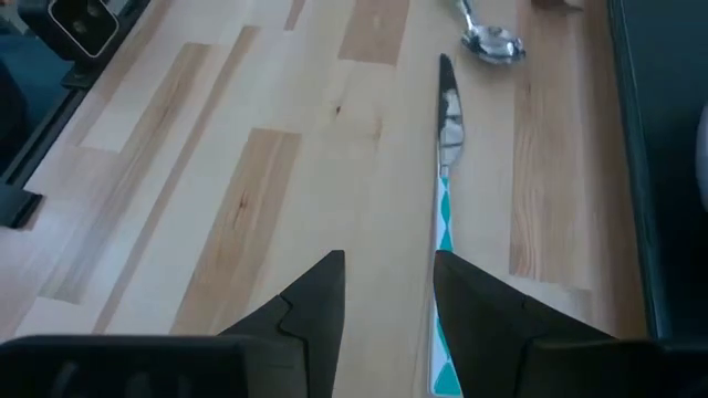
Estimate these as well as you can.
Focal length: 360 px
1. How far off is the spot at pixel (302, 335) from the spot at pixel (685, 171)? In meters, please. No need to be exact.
0.25
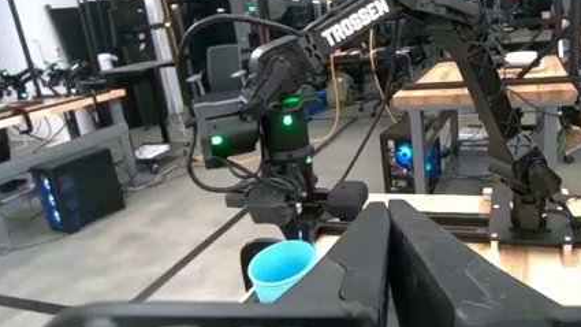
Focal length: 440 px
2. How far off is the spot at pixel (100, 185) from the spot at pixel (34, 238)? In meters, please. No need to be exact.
0.52
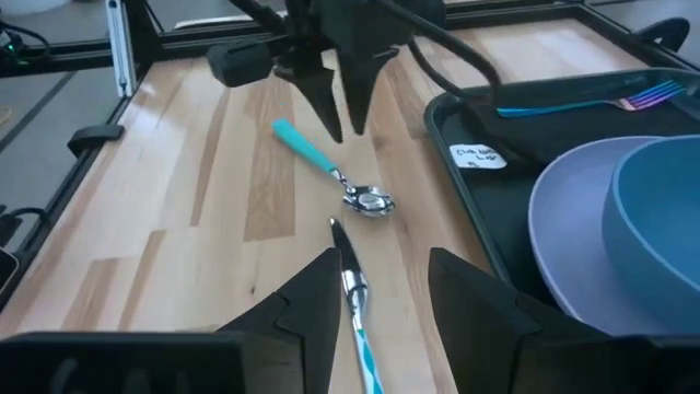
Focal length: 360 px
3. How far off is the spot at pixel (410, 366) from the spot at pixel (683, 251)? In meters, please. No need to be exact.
0.22
